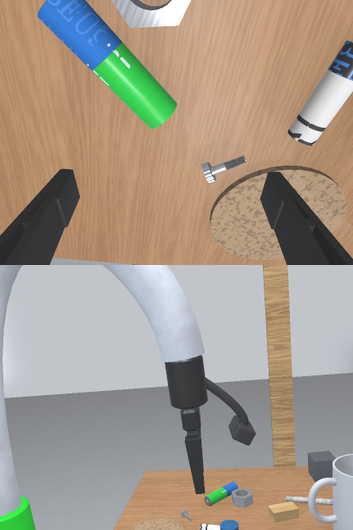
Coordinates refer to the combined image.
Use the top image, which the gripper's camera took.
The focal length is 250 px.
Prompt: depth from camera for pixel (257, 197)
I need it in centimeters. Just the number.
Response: 16

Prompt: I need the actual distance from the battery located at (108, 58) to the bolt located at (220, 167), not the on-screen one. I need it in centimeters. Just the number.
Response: 8

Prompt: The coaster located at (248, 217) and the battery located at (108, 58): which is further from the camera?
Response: coaster

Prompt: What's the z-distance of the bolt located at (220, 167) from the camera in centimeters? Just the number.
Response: 14

